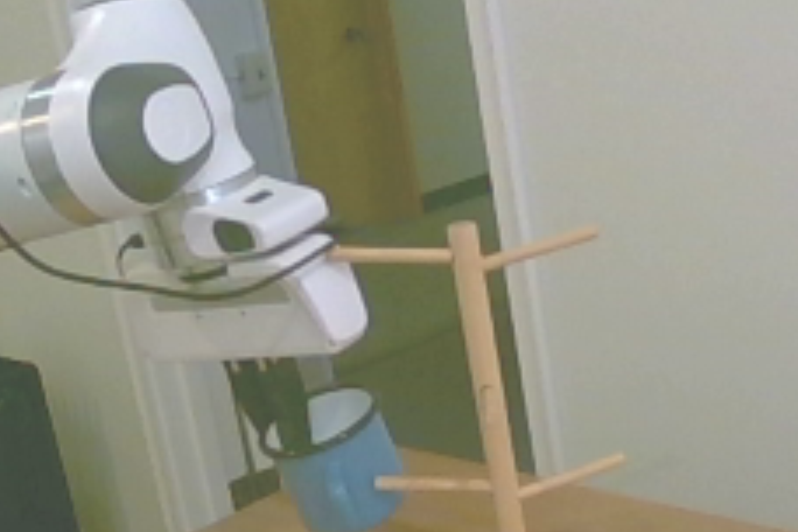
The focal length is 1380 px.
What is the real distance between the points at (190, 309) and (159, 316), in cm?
3.6
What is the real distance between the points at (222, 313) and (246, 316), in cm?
2.3
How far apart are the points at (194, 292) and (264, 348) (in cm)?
6.7
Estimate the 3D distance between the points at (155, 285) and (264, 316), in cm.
10.0
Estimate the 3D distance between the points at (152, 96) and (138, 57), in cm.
4.2
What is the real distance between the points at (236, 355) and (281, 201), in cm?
13.1
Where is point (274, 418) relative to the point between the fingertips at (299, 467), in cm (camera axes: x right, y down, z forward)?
-1.2, -3.8, -2.6
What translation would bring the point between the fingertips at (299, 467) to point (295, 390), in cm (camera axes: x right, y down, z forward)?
0.2, -5.7, -2.3
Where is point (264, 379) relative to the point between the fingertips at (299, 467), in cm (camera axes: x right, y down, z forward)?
-1.7, -6.6, -3.7
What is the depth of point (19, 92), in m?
0.82
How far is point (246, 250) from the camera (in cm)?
88.9
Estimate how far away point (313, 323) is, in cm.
90.6
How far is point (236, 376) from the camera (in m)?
0.98
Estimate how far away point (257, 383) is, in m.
0.97
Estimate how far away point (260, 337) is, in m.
0.94
